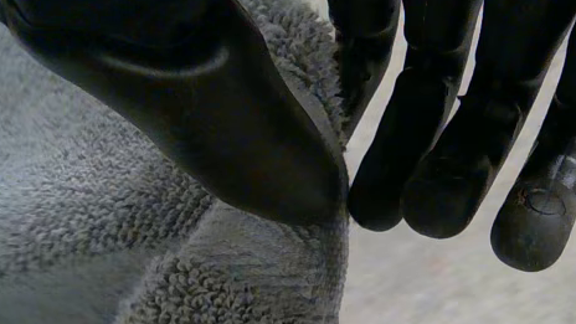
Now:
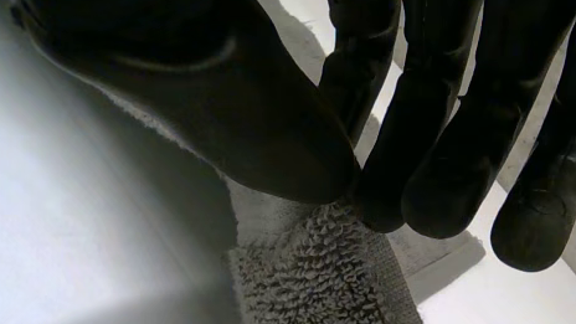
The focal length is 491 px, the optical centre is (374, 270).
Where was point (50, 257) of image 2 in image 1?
out of view
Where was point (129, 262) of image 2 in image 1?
out of view
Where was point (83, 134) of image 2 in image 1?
out of view
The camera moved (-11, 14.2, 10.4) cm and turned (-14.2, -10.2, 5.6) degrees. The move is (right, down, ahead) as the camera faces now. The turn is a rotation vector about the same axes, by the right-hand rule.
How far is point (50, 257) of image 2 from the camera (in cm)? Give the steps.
In image 1: out of view, so can't triangulate
Depth ≈ 18.3 cm
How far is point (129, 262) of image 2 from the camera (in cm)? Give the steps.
In image 1: out of view, so can't triangulate
Depth ≈ 20.5 cm
